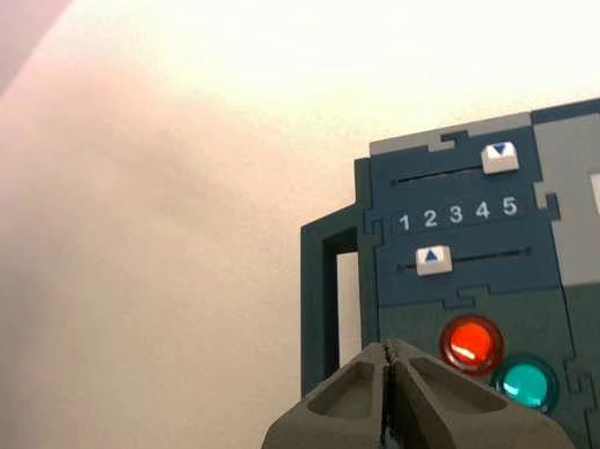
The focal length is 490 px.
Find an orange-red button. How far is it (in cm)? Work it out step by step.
Pixel: (471, 341)
Edge pixels: (440, 344), (502, 344)
Span in the image = 502 - 440 = 62 px
Physical span ≈ 3.1 cm
Distance = focal length · physical span / span in the image = 490 · 3.1 / 62 = 24.5 cm
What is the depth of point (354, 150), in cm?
41.7
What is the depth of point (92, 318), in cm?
43.9
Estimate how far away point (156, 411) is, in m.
0.391
